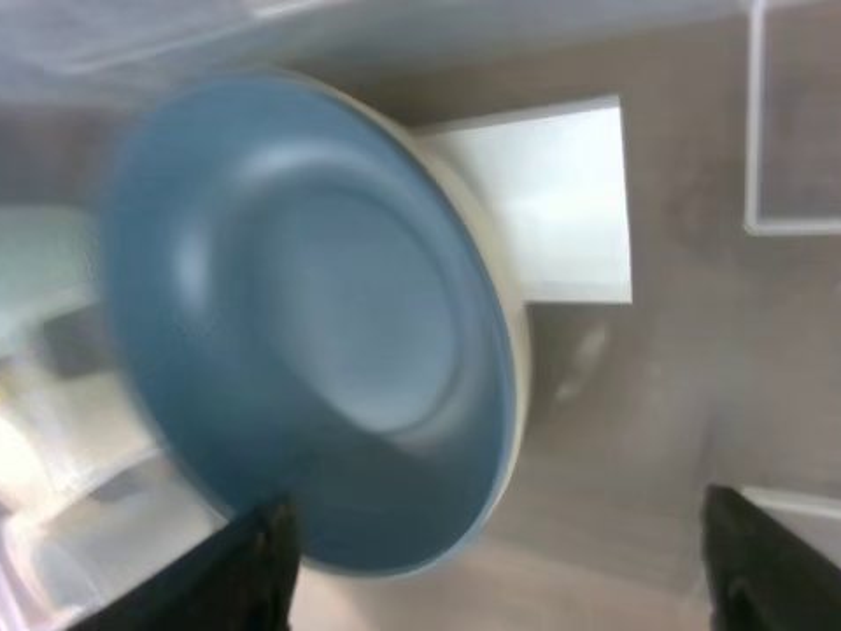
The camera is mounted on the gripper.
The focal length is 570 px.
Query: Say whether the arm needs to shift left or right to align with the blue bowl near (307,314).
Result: Left.
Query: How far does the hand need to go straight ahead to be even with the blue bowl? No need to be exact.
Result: 0.17m.
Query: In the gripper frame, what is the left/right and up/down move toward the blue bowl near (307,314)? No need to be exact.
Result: Left by 0.09m, down by 0.04m.
